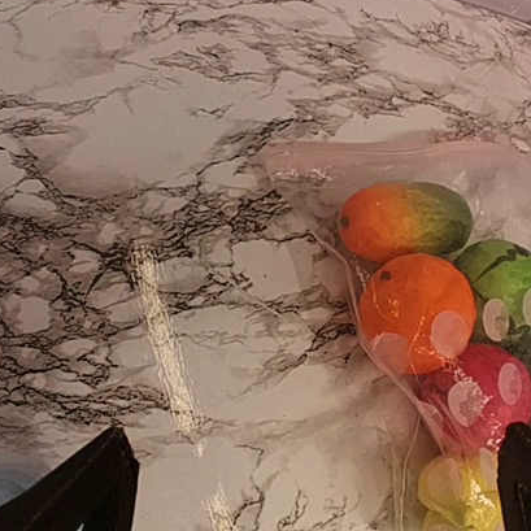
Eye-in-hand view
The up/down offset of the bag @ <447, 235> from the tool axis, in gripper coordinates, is 4 centimeters down.
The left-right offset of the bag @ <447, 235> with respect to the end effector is 9 centimeters right.
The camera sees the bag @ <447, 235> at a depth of 28 centimeters.
